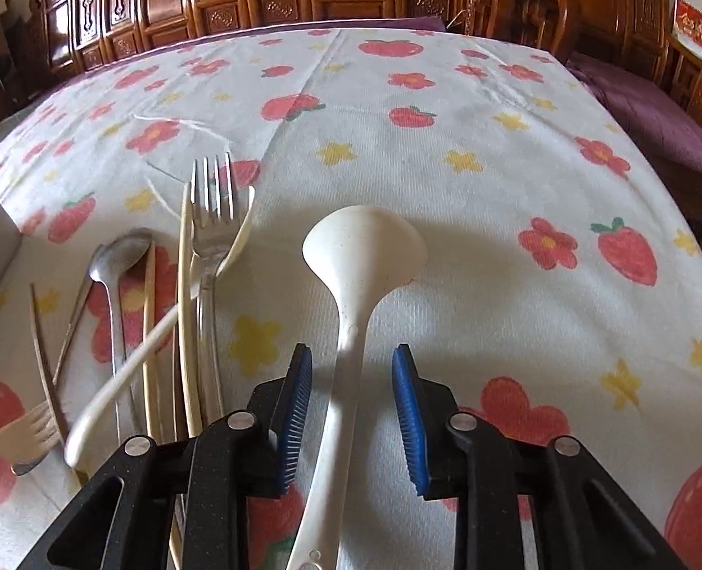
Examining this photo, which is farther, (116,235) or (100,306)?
(116,235)

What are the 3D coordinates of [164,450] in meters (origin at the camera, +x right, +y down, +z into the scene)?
(-0.046, 0.041, 0.069)

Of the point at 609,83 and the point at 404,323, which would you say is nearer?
the point at 404,323

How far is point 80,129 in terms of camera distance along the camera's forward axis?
0.299m

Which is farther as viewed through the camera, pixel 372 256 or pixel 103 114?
pixel 103 114

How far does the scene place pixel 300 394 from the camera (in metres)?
0.100

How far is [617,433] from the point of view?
0.104 metres

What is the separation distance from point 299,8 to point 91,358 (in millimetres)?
1176

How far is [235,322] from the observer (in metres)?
0.145

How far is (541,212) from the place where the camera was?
17.7 centimetres

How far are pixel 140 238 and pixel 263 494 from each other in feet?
0.555

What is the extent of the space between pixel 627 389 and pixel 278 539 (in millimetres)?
156

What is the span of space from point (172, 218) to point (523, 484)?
21.0 centimetres

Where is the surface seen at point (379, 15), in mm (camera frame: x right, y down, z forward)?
(90, -844, 843)

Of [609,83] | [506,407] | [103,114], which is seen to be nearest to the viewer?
[506,407]

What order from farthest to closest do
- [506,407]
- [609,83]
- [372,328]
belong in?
[609,83] > [372,328] > [506,407]

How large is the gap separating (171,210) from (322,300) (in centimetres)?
11.9

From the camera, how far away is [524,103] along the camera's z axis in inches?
10.18

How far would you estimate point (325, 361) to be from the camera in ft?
0.439

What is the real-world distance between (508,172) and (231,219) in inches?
6.68

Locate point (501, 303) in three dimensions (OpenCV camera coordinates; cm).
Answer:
(6.7, 0.9, 14.4)

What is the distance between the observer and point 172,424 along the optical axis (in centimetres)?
11.7

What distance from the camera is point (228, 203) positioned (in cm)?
17.9
